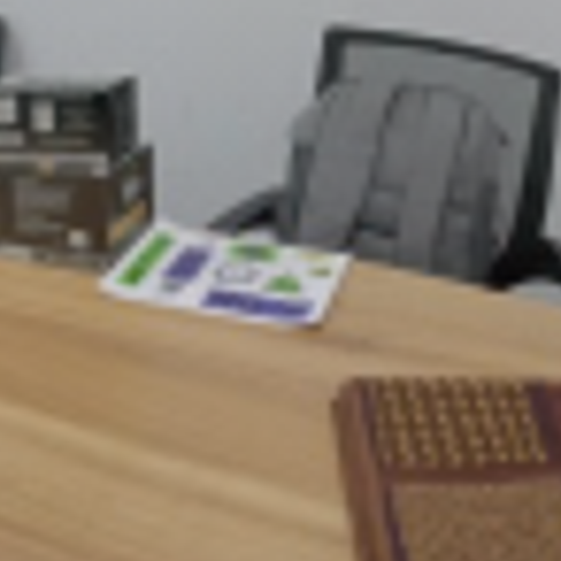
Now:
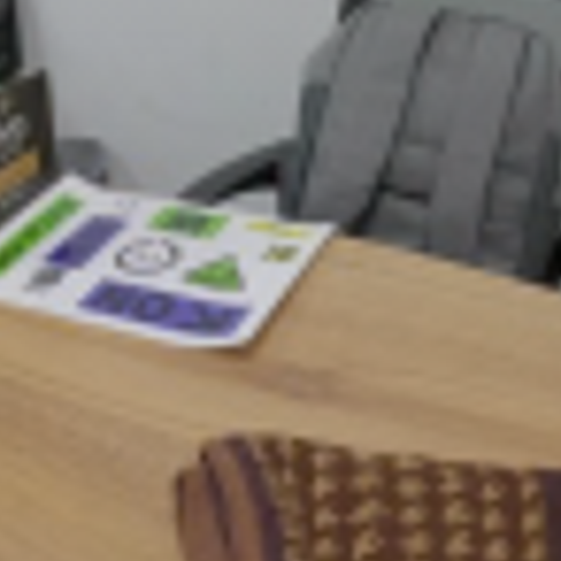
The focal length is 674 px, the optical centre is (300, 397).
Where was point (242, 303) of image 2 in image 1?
[307, 301]
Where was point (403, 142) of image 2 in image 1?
[374, 190]
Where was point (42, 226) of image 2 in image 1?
[152, 253]
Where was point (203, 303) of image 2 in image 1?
[282, 301]
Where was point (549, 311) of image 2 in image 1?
[492, 302]
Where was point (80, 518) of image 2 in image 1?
[248, 413]
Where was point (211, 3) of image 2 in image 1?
[188, 62]
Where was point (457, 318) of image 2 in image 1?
[436, 307]
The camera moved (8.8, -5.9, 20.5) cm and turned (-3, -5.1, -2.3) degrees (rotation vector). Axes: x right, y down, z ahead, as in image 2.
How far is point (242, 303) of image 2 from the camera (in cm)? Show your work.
Same point in image 1: (307, 301)
Lens distortion: small
With the camera's turn undone = (307, 301) rotated by (3, 5.1, 2.3) degrees = (372, 266)
Disparity in x = 372 - 242 = 130 px
Pixels from centre = 372 - 300 = 72 px
Depth = (focal length * move right - pixels from centre * move ahead) / disparity = (674 * 8.8 - 72 * 20.5) / 130 = (5931.2 - 1476) / 130 = 4455.2 / 130 = 34.3 cm
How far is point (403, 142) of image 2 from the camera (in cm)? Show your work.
Same point in image 1: (374, 190)
Lens distortion: too large to triangulate
Estimated depth: about 70.6 cm
